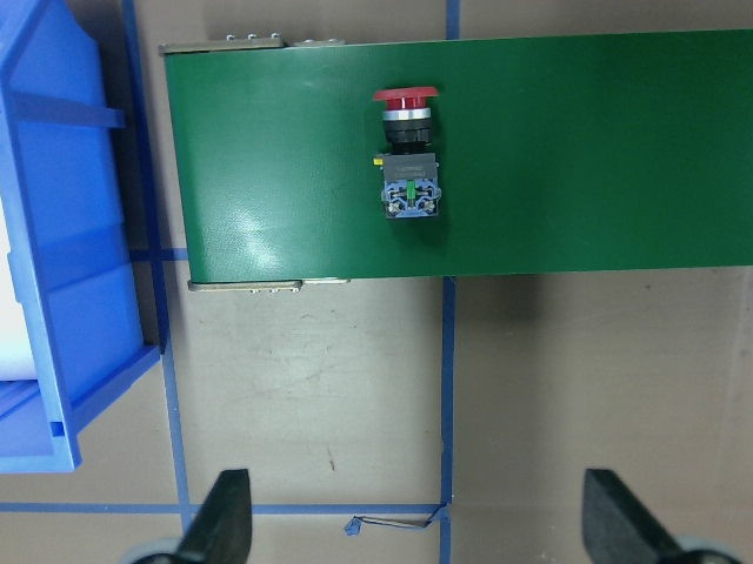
Input: Along the approach vector, what's the offset from the TCP to the blue bin seen at x=74, y=351, in cm? Reply in plain English.
Output: 19.7 cm along the approach axis.
Input: Camera view: the blue bin seen at x=74, y=351 left or right of the gripper? Reply in plain English.
Output: From what I can see, left.
